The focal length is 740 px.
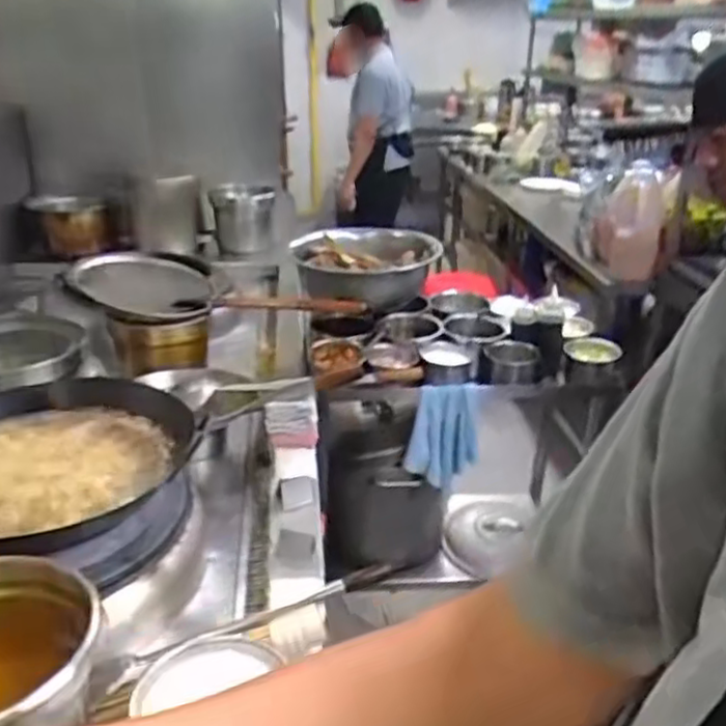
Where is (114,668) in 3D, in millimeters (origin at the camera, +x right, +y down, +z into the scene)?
(-303, 372, 899)

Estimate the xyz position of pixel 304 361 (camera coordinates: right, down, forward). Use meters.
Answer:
(-0.131, -0.003, 1.653)

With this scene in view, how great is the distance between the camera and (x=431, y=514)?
1.782 meters

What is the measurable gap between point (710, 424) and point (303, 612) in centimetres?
73.7

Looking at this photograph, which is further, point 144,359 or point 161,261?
point 161,261

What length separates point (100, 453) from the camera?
3.524 feet

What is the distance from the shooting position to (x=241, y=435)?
4.488 ft

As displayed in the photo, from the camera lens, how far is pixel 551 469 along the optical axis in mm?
1912

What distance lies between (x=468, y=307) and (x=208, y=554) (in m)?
0.841

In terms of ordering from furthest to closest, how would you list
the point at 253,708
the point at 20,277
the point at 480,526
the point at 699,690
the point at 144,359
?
the point at 20,277
the point at 480,526
the point at 144,359
the point at 253,708
the point at 699,690

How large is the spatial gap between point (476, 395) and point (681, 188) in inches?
32.16

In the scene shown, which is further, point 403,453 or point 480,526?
point 480,526

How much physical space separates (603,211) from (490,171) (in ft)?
3.225

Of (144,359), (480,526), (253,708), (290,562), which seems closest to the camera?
(253,708)

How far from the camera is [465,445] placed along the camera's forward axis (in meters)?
1.588

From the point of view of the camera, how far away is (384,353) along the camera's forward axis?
154.3 cm

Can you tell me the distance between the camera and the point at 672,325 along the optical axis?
6.359ft

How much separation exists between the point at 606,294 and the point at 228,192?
1.161 m

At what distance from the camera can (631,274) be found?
192.3cm

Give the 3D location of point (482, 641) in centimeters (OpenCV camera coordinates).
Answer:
(6.2, 14.4, 38.1)

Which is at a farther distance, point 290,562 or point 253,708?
point 290,562

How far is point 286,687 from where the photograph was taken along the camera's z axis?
1.216 feet

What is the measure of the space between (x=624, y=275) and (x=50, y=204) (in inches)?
65.23
